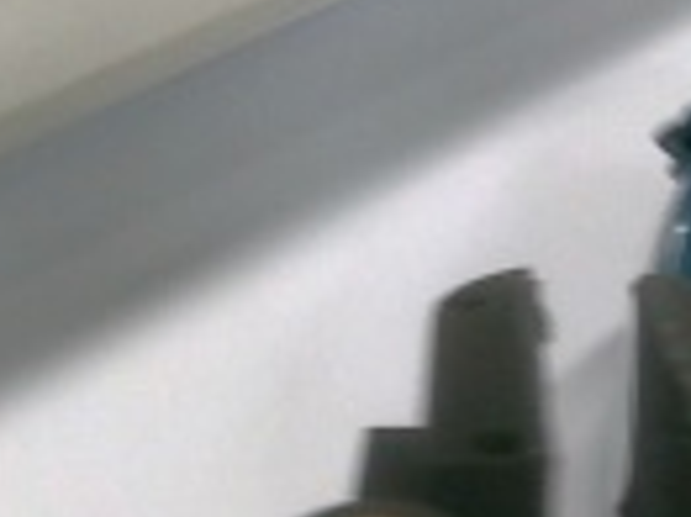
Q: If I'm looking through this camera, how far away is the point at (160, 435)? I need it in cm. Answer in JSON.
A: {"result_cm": 22}
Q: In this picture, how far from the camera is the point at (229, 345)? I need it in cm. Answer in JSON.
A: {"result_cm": 23}
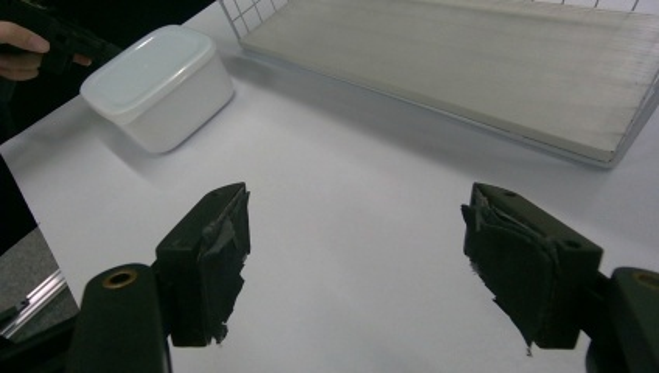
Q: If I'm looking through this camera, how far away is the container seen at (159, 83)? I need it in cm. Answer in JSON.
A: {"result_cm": 30}
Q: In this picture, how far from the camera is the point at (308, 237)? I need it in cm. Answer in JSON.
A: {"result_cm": 24}
